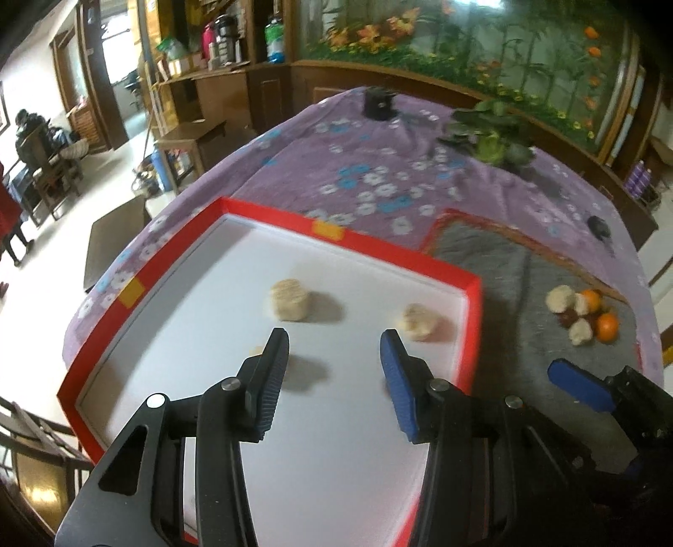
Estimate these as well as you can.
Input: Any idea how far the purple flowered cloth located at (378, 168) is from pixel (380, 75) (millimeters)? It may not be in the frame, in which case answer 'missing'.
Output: 1046
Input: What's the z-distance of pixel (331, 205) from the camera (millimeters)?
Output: 278
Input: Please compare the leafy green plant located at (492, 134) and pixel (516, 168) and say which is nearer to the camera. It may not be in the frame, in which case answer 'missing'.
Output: leafy green plant located at (492, 134)
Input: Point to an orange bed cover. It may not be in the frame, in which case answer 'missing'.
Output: missing
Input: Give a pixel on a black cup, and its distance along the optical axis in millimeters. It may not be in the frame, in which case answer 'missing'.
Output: (378, 103), 412 millimetres
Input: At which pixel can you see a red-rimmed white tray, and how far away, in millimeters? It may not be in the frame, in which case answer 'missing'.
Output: (395, 250), 202 millimetres
